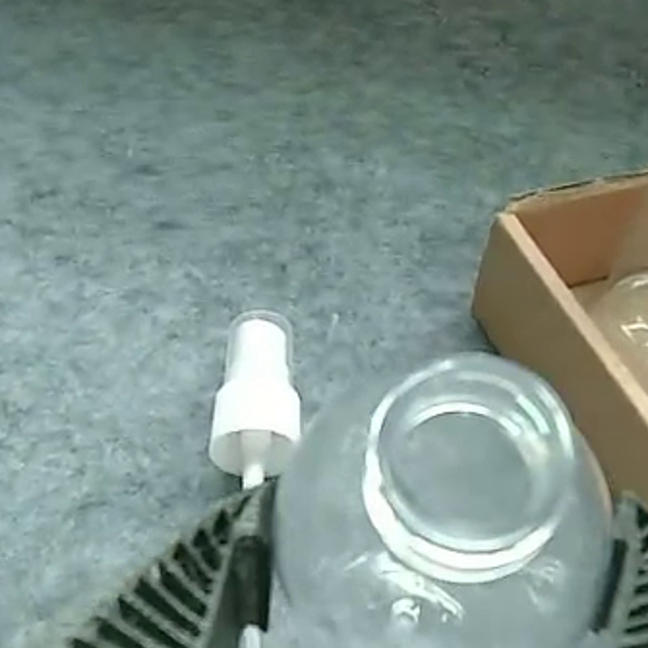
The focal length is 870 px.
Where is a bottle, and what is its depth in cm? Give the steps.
Location: (445, 507)
Edge pixels: (284, 592), (603, 485)
Apparent span = √((603 − 284)² + (592 − 485)²) = 336 px
Actual span ≈ 4.5 cm
Depth = focal length × actual span / apparent span = 870 × 4.5 / 336 = 11.7 cm
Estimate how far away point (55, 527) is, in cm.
20.8
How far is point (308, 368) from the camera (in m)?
0.247
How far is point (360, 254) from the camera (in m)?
0.279
